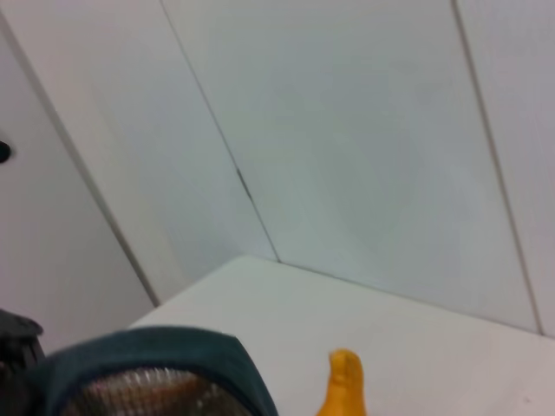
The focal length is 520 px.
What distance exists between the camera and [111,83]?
2.898ft

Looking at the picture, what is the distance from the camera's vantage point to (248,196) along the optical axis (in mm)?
727

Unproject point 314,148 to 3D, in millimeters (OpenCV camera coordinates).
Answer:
(33, -64, 550)

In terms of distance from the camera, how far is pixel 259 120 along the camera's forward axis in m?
0.602

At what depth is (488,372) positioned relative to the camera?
441 mm

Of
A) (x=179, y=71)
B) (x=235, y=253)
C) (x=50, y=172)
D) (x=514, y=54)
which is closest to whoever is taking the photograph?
(x=514, y=54)

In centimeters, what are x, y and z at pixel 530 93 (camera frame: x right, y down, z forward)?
(15.9, -7.5, 34.0)

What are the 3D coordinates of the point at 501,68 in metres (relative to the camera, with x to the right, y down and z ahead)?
(0.143, -0.092, 0.346)

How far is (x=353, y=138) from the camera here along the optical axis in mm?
494

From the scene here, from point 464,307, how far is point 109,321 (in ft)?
3.923

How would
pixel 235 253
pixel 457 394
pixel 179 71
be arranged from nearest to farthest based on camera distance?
pixel 457 394
pixel 179 71
pixel 235 253

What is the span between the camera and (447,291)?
50.9cm

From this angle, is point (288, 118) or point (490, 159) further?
point (288, 118)

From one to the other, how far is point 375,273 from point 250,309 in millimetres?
181

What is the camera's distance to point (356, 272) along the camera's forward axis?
0.616m

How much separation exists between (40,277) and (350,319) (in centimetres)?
105.4

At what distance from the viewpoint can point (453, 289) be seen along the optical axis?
0.500 metres

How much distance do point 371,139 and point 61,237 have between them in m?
1.124

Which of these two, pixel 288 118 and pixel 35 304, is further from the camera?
pixel 35 304

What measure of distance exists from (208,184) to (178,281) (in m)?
0.482

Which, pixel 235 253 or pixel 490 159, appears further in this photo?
pixel 235 253

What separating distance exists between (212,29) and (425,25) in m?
0.278

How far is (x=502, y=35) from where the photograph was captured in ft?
1.096
